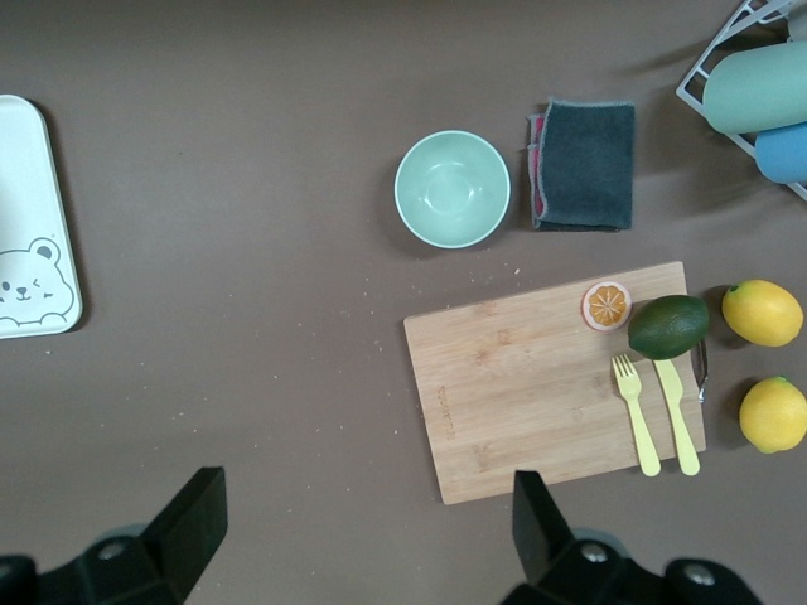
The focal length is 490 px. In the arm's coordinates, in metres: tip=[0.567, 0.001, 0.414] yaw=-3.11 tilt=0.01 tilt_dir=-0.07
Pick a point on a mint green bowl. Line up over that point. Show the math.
Mint green bowl: at (452, 179)
Spot straight below the gripper: (396, 314)
Error right in the picture: about 0.064 m
Error up in the picture: about 0.153 m
Picture right, in the arm's axes = (cos(yaw), sin(yaw)) = (cos(-3.11), sin(-3.11)) = (-1.000, -0.032)
Picture up, in the arm's axes = (-sin(yaw), cos(yaw)) = (0.032, -1.000)
Move = error right * picture right + error up * picture up = 0.064 * (-1.000, -0.032) + 0.153 * (0.032, -1.000) = (-0.059, -0.155) m
Goal = tip + move = (0.567, 0.001) + (-0.059, -0.155) = (0.508, -0.154) m
Length of the move = sqrt((-0.059)^2 + (-0.155)^2) = 0.166 m
Lined up before the move (within 0.02 m)? 0.166 >= 0.02, so no
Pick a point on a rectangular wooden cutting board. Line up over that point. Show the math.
Rectangular wooden cutting board: at (517, 383)
Spot straight below the gripper: (396, 314)
Error right in the picture: about 0.141 m
Error up in the picture: about -0.083 m
Picture right, in the arm's axes = (cos(yaw), sin(yaw)) = (cos(-3.11), sin(-3.11)) = (-1.000, -0.032)
Picture up, in the arm's axes = (-sin(yaw), cos(yaw)) = (0.032, -1.000)
Move = error right * picture right + error up * picture up = 0.141 * (-1.000, -0.032) + (-0.083) * (0.032, -1.000) = (-0.144, 0.078) m
Goal = tip + move = (0.567, 0.001) + (-0.144, 0.078) = (0.423, 0.079) m
Length of the move = sqrt((-0.144)^2 + 0.078^2) = 0.164 m
Lined up before the move (within 0.02 m)? 0.164 >= 0.02, so no
